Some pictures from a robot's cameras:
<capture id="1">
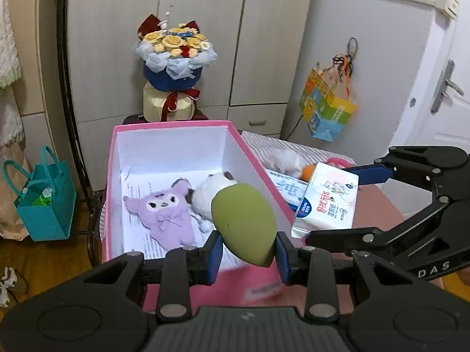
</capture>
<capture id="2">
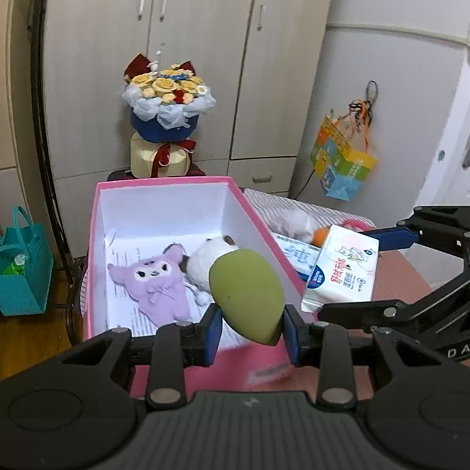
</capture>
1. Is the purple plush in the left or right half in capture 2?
left
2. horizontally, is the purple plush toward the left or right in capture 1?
left
